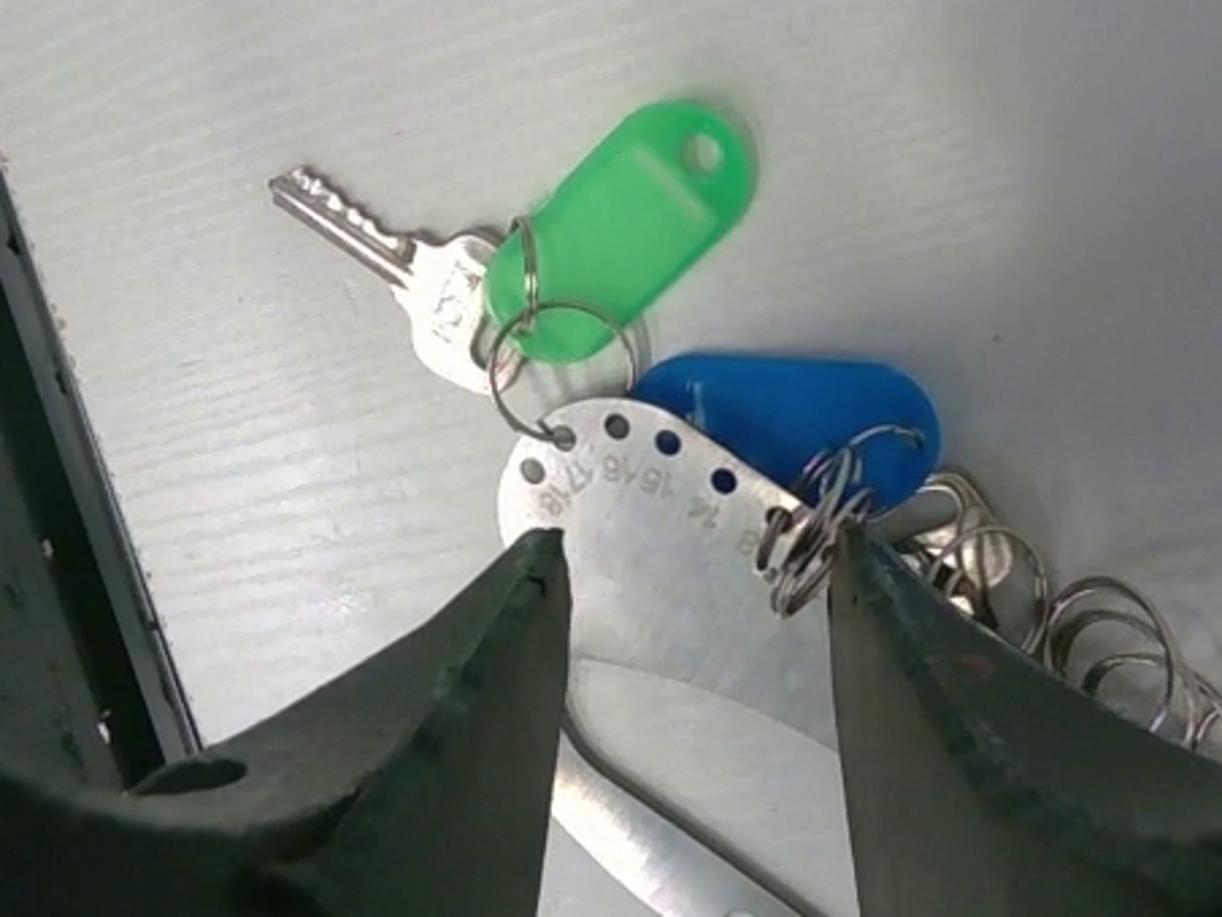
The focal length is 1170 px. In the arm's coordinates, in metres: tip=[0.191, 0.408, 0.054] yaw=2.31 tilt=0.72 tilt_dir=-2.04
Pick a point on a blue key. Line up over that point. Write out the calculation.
Blue key: pixel (779, 407)
Spot straight below the gripper: (756, 490)
Error right in the picture ~ 0.002 m
Error up in the picture ~ 0.013 m
Picture right, in the arm's axes = (cos(yaw), sin(yaw)) = (cos(2.31), sin(2.31)) = (-0.674, 0.739)
Picture up, in the arm's axes = (-sin(yaw), cos(yaw)) = (-0.739, -0.674)
Move = error right * picture right + error up * picture up = 0.002 * (-0.674, 0.739) + 0.013 * (-0.739, -0.674) = (-0.011, -0.007) m
New position = tip + move = (0.191, 0.408) + (-0.011, -0.007) = (0.180, 0.401) m
Distance to move = sqrt((-0.011)**2 + (-0.007)**2) = 0.013 m
Lined up already (within 0.02 m)? 0.013 < 0.02, so yes
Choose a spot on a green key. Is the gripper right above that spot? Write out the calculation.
Green key: pixel (652, 196)
Spot straight below the gripper: (756, 490)
Error right in the picture ~ -0.017 m
Error up in the picture ~ 0.044 m
Picture right, in the arm's axes = (cos(yaw), sin(yaw)) = (cos(2.31), sin(2.31)) = (-0.674, 0.739)
Picture up, in the arm's axes = (-sin(yaw), cos(yaw)) = (-0.739, -0.674)
Move = error right * picture right + error up * picture up = -0.017 * (-0.674, 0.739) + 0.044 * (-0.739, -0.674) = (-0.021, -0.042) m
New position = tip + move = (0.191, 0.408) + (-0.021, -0.042) = (0.170, 0.366) m
Distance to move = sqrt((-0.021)**2 + (-0.042)**2) = 0.047 m
Lined up (within 0.02 m)? 0.047 >= 0.02, so no
